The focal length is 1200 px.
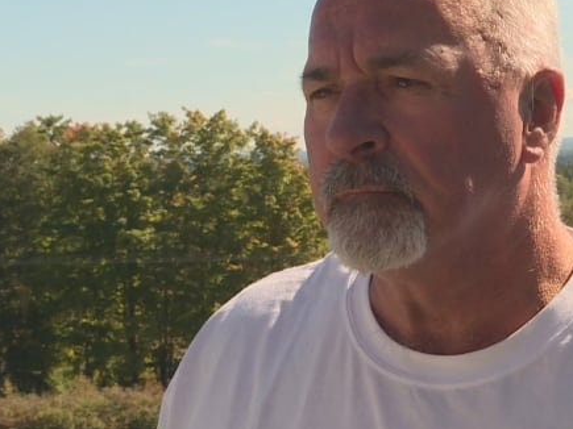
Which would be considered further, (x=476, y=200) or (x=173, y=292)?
(x=173, y=292)

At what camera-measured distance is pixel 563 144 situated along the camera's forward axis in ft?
7.47

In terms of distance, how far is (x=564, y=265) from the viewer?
6.98 ft

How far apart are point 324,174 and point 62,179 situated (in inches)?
1859

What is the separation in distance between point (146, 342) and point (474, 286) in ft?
153

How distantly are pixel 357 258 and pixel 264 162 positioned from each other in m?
46.0

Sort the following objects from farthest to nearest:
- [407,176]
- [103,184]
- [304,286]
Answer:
[103,184] > [304,286] > [407,176]

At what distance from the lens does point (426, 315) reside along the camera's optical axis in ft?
7.00

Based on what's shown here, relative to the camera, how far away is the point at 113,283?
47.6 metres

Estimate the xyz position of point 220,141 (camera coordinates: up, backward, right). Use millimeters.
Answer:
(2944, -48119, -2652)

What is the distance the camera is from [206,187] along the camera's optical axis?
48333mm

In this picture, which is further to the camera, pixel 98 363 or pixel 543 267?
pixel 98 363

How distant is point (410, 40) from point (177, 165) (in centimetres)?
4619

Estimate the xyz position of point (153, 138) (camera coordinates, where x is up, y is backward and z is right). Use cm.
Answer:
(308, -4862, -542)

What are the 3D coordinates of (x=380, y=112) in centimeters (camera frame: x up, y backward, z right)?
(17, -200, 16)

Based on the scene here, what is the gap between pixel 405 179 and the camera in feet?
6.59

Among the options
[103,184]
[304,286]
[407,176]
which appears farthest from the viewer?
[103,184]

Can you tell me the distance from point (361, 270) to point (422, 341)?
7.0 inches

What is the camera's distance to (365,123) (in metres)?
2.00

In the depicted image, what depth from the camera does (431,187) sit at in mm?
2015

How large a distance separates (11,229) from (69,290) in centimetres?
354

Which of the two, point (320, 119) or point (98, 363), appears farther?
point (98, 363)

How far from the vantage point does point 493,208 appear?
6.79 feet
